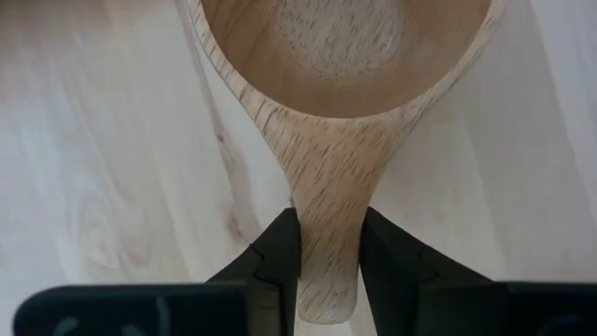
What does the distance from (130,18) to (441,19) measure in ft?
0.627

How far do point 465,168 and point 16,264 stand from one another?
0.323m

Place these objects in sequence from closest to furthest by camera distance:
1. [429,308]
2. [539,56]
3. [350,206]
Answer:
1. [429,308]
2. [350,206]
3. [539,56]

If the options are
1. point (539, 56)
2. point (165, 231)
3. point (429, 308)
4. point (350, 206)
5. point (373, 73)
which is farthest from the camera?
point (165, 231)

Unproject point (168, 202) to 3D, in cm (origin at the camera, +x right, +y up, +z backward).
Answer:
(-9.0, -2.1, -20.4)

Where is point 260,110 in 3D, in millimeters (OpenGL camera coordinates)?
(-13, 19, -97)

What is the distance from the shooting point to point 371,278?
8.7 cm

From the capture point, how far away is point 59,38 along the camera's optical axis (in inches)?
8.06

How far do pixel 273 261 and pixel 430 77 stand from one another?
81mm

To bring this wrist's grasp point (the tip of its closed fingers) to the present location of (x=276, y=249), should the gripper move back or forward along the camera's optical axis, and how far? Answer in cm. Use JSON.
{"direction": "back", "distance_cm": 3.7}

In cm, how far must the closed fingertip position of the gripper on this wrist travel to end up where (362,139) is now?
3.3

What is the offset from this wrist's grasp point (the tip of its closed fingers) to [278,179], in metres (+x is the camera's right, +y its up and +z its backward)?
(-0.024, 0.014, -0.083)

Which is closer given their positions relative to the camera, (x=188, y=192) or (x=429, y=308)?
(x=429, y=308)

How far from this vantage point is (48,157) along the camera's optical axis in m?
0.214

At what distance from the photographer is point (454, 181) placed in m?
0.177

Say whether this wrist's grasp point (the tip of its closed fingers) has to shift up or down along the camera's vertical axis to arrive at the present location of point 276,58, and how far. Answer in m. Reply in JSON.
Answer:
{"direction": "up", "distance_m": 0.067}

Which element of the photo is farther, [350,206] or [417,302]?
[350,206]

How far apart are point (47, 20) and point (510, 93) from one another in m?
0.301

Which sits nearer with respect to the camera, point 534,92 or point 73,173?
point 534,92

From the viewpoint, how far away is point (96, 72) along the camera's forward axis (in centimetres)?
20.3

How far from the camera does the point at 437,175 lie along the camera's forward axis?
17.8cm

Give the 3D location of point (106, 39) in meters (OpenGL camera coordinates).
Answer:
(-0.130, 0.088, -0.200)

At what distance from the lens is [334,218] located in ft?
0.344

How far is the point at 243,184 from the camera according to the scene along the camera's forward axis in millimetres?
196

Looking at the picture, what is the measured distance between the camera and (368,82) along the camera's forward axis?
127 mm

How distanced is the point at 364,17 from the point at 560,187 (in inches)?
5.80

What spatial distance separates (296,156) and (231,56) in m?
0.041
